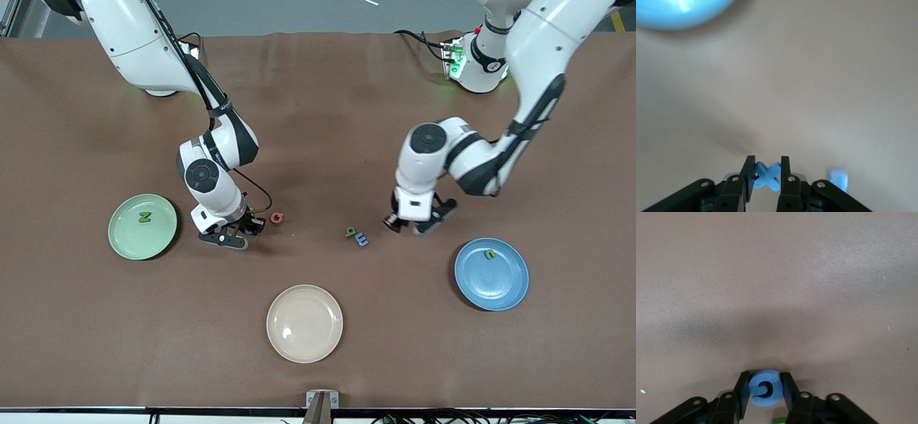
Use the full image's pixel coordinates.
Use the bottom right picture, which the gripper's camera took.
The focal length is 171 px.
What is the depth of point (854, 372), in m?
0.150
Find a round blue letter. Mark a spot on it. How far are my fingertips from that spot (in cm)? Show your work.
Where the fingertips would meet: at (766, 380), depth ≈ 16.4 cm
Round blue letter: at (766, 388), depth ≈ 14.9 cm
Forward = object depth - fingertip depth = 14.9 - 16.4 = -1.5 cm
Right of the fingertips ≈ 0.0 cm
Down from the fingertips ≈ 0.1 cm
Straight-line distance = √(forward² + right² + down²) = √((-1.5)² + 0.0² + 0.1²) = 1.5 cm
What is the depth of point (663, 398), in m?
0.169
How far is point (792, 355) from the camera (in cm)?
15.2
